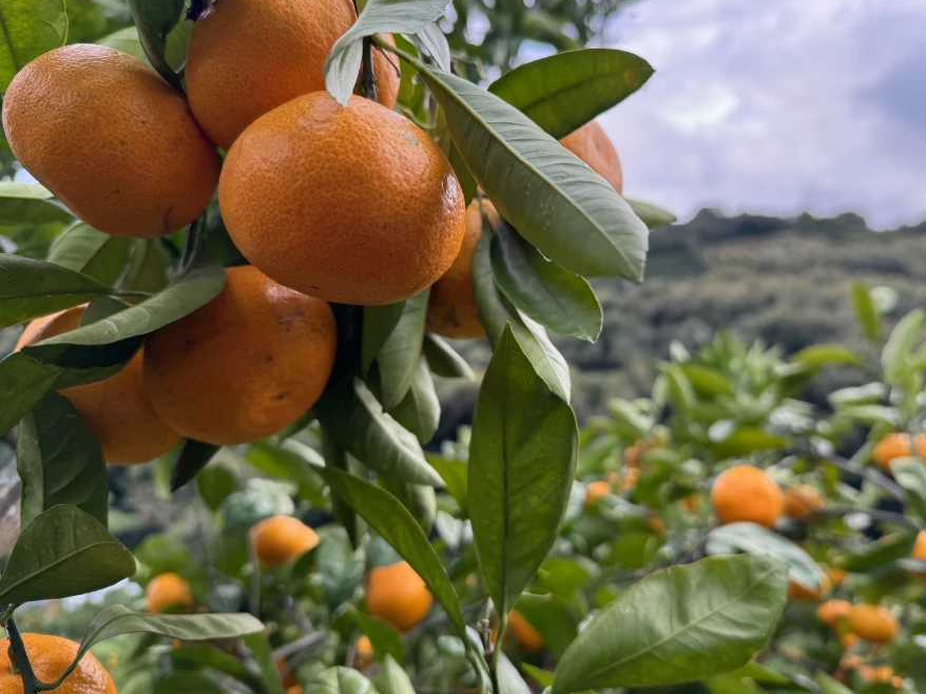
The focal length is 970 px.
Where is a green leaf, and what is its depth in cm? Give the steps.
Location: (517, 471)
Edge pixels: (504, 613), (510, 328)
Span in pixels = sqrt((510 - 504)**2 + (613 - 328)**2) = 285 px
Actual span ~ 9.5 cm
Depth = focal length * actual span / span in pixels = 970 * 9.5 / 285 = 32.3 cm
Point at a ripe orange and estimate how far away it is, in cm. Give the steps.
Location: (342, 200)
Edge pixels: (226, 162), (460, 241)
Span in pixels = sqrt((460 - 226)**2 + (241 - 162)**2) = 247 px
Actual span ~ 6.8 cm
Depth = focal length * actual span / span in pixels = 970 * 6.8 / 247 = 26.7 cm
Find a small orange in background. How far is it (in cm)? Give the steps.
Location: (747, 497)
Edge pixels: (711, 486), (783, 507)
Span in pixels = sqrt((783 - 711)**2 + (507 - 486)**2) = 75 px
Actual span ~ 6.0 cm
Depth = focal length * actual span / span in pixels = 970 * 6.0 / 75 = 77.6 cm
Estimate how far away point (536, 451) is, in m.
0.322
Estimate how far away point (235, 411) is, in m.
0.319
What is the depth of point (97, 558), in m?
0.298
